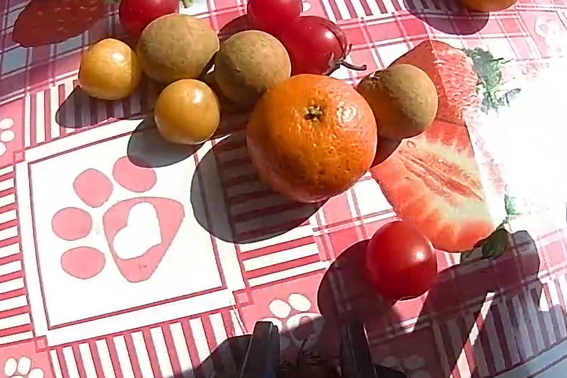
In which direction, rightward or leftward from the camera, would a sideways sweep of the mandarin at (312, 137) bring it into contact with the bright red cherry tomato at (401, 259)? rightward
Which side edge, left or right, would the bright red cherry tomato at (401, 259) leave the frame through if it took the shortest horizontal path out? right
